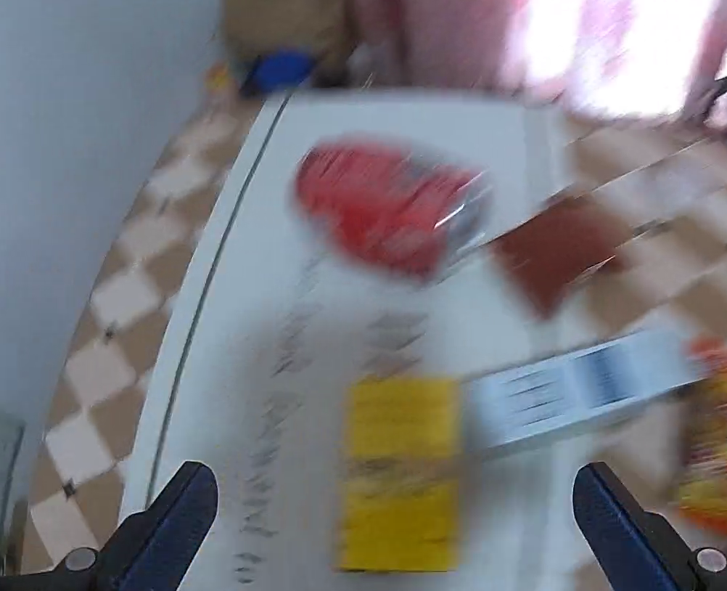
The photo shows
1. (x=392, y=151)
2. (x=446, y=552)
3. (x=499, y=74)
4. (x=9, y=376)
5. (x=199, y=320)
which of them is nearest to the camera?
(x=446, y=552)

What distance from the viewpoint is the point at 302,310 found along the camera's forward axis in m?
0.26

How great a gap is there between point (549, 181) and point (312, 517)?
0.844 feet

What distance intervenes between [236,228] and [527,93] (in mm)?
920

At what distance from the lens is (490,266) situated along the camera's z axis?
256 mm

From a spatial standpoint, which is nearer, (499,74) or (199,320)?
(199,320)

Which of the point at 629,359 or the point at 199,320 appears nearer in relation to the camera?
the point at 629,359

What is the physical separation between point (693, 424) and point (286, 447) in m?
0.22

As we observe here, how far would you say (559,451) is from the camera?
0.20 m

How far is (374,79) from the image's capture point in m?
0.85

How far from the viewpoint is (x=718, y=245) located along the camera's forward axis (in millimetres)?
237

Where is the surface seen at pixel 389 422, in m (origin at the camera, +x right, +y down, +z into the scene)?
(0.013, 0.063, 0.216)

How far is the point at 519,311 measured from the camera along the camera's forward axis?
23.9 cm

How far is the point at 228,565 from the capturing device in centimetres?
19.5

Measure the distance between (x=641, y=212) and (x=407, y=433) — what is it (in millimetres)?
216

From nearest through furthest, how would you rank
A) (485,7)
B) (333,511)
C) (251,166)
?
(333,511)
(251,166)
(485,7)

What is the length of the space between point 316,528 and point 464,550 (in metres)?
0.07

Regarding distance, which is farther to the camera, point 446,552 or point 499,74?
point 499,74

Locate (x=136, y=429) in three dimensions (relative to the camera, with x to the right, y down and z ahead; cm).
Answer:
(-14.2, 7.9, 24.2)

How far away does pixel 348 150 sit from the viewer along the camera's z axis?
243 mm

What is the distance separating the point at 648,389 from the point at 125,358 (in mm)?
308

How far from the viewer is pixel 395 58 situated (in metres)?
0.79

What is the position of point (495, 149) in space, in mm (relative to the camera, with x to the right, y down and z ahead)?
(94, -108, 305)
